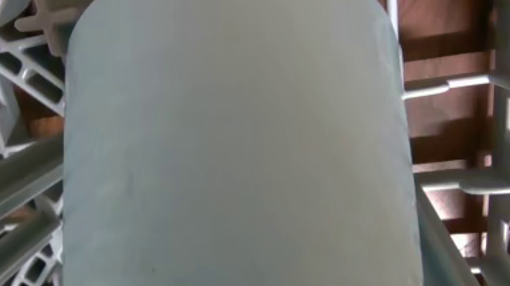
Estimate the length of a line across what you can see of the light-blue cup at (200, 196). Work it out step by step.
Physical size ≈ 6.7 cm
Endpoints: (64, 196), (414, 196)
Size in the image = 414 - 64 = 350 px
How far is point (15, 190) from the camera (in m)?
0.113
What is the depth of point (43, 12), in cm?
8.3
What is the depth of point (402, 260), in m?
0.075
